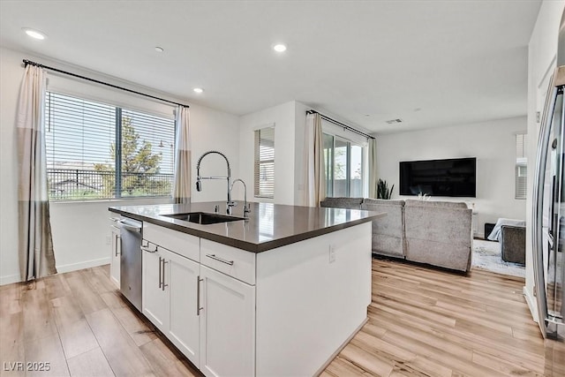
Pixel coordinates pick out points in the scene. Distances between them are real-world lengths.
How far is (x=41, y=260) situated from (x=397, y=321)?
3787 mm

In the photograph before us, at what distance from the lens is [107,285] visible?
275 cm

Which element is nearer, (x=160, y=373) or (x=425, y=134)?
(x=160, y=373)

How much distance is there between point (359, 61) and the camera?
2992 millimetres

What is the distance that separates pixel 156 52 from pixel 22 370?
289cm

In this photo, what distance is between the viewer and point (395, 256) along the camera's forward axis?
3715 mm

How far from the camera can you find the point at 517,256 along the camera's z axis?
3438mm

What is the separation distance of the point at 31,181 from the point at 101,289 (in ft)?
4.74

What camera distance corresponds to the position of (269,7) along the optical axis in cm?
210

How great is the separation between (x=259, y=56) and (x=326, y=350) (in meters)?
2.88

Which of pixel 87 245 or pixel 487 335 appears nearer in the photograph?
pixel 487 335

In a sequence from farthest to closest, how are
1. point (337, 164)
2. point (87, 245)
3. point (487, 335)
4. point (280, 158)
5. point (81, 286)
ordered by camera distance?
point (337, 164)
point (280, 158)
point (87, 245)
point (81, 286)
point (487, 335)

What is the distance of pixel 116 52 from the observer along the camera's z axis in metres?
2.80

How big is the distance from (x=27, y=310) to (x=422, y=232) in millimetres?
4278

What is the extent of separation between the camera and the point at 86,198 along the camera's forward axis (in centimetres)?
334

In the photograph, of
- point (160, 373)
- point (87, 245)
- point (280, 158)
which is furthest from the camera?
point (280, 158)

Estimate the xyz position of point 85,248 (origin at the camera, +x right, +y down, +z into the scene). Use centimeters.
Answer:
(-257, 78, 332)

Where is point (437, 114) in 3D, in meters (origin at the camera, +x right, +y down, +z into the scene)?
(3.11, -1.49, 5.11)

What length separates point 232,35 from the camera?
2.49m

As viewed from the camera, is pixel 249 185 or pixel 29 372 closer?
pixel 29 372

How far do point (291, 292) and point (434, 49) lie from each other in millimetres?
2923

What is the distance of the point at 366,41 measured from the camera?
8.47ft

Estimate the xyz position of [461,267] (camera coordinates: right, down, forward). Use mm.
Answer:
(2229, 980, 3172)
